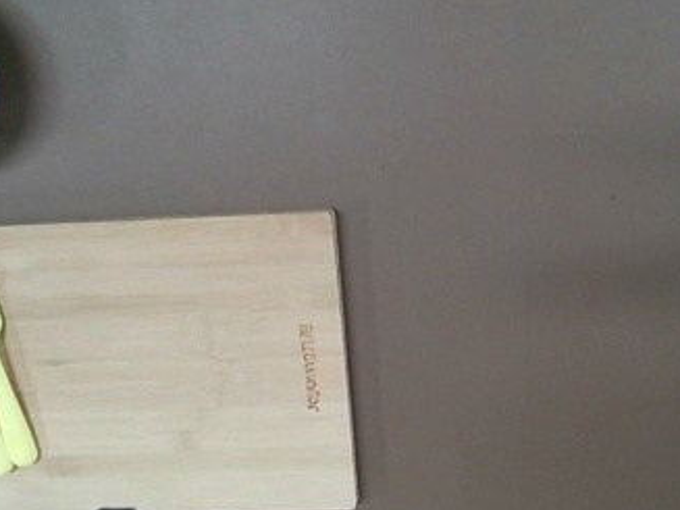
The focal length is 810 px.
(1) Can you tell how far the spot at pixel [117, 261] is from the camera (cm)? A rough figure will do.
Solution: approx. 62cm
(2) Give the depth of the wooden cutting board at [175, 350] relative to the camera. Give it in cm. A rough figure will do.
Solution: approx. 63cm
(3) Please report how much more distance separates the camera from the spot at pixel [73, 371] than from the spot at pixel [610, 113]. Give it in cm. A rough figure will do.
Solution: approx. 9cm
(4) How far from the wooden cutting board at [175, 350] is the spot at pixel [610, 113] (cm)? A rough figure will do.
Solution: approx. 37cm
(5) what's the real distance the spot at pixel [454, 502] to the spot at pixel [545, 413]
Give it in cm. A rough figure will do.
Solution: approx. 11cm
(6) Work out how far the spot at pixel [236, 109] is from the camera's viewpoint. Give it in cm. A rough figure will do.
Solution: approx. 59cm
